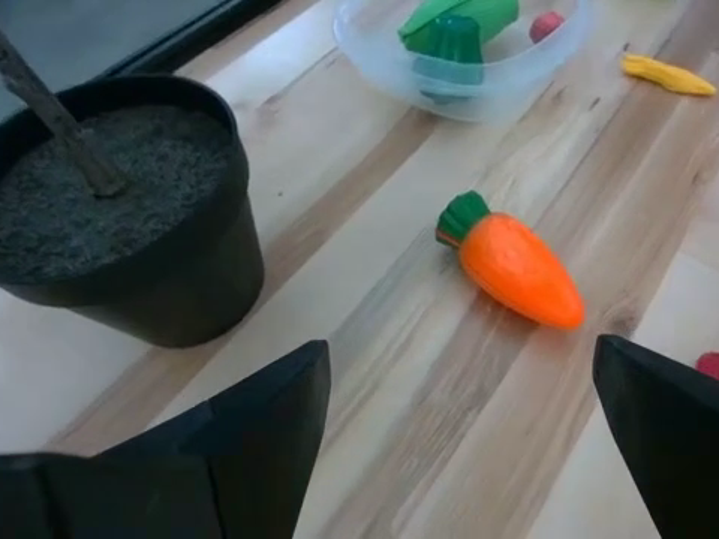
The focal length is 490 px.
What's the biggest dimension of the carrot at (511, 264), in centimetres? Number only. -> 9.1
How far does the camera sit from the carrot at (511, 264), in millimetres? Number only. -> 242
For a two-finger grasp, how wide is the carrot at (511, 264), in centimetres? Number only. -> 3.9
